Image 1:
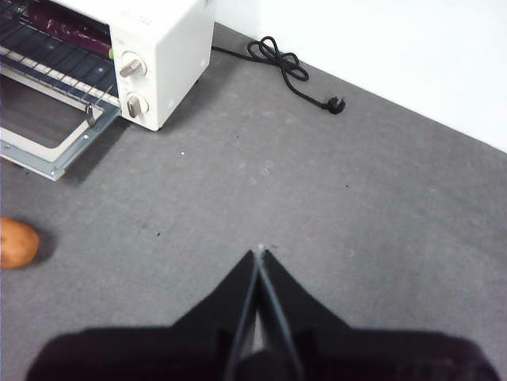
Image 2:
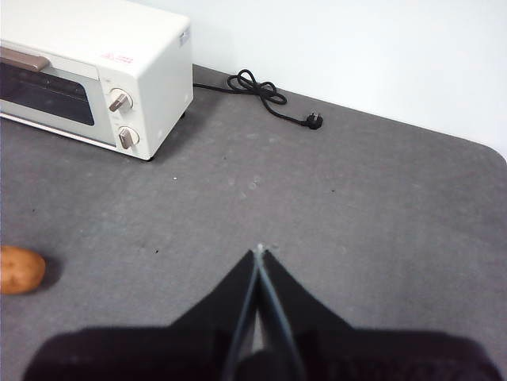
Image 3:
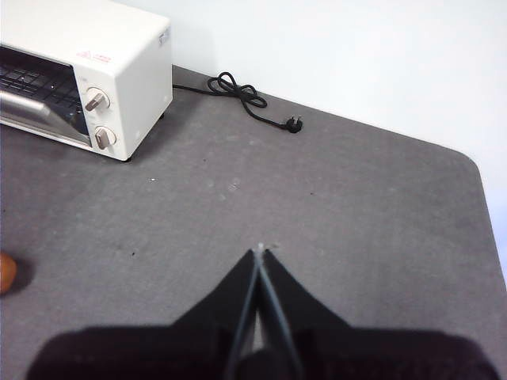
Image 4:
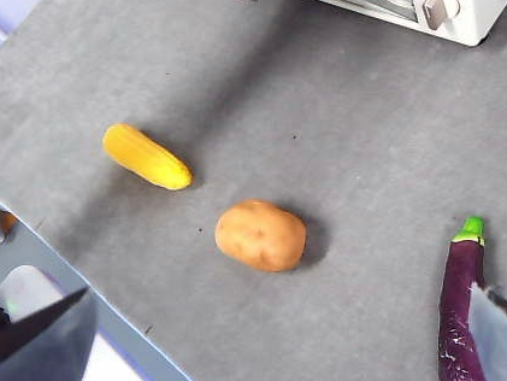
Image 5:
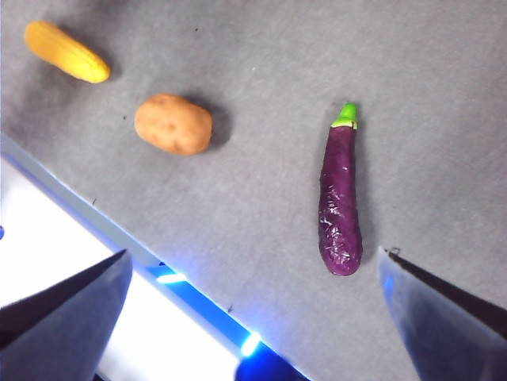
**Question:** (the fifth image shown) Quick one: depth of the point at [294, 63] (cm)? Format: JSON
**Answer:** {"estimate_cm": 39.5}

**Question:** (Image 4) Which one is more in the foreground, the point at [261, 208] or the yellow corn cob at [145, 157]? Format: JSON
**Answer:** {"estimate": "point at [261, 208]"}

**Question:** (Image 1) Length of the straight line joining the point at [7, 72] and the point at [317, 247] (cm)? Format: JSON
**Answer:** {"estimate_cm": 57.2}

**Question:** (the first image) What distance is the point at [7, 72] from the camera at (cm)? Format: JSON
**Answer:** {"estimate_cm": 57.1}

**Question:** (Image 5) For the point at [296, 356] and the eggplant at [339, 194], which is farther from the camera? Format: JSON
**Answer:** {"estimate": "eggplant at [339, 194]"}

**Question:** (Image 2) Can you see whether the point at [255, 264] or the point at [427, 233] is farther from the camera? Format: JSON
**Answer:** {"estimate": "point at [427, 233]"}

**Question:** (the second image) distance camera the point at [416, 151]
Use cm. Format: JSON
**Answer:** {"estimate_cm": 81.2}

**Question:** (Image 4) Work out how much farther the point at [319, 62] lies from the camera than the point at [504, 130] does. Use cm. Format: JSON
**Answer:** {"estimate_cm": 12.2}

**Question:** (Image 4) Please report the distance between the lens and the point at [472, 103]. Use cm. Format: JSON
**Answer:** {"estimate_cm": 50.4}

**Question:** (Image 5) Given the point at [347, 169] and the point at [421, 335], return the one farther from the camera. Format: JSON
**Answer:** {"estimate": "point at [347, 169]"}

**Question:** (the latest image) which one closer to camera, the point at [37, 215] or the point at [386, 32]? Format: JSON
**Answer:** {"estimate": "point at [386, 32]"}

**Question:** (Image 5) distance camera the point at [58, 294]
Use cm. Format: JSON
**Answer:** {"estimate_cm": 7.9}

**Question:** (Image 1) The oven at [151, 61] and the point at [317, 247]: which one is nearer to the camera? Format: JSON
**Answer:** {"estimate": "oven at [151, 61]"}

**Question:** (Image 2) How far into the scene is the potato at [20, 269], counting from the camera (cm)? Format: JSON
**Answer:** {"estimate_cm": 46.3}

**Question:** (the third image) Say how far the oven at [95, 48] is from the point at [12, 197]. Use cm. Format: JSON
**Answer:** {"estimate_cm": 27.4}

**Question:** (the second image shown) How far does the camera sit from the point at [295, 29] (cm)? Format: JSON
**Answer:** {"estimate_cm": 78.1}

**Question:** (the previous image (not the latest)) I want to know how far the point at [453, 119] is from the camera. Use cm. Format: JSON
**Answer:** {"estimate_cm": 50.5}

